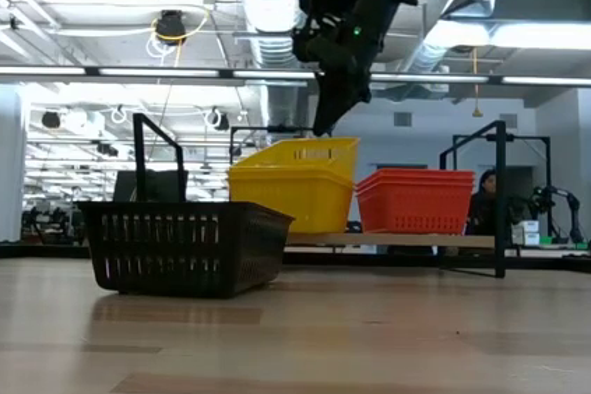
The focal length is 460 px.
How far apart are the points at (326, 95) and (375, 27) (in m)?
0.103
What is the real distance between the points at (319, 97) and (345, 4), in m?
0.130
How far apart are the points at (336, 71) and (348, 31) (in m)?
0.057
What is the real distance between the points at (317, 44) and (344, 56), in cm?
3.6
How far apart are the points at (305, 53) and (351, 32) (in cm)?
9.0
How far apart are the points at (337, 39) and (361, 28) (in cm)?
3.4
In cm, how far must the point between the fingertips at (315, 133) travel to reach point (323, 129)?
1.3
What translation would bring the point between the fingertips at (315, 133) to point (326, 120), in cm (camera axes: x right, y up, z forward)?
1.4, 1.5, -1.4
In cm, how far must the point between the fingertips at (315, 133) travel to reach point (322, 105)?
3.9
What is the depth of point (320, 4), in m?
0.621
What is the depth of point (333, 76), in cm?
57.6
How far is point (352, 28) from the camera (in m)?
0.578
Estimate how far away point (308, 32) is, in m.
0.582
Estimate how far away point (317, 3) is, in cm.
62.2
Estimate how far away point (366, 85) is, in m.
0.652
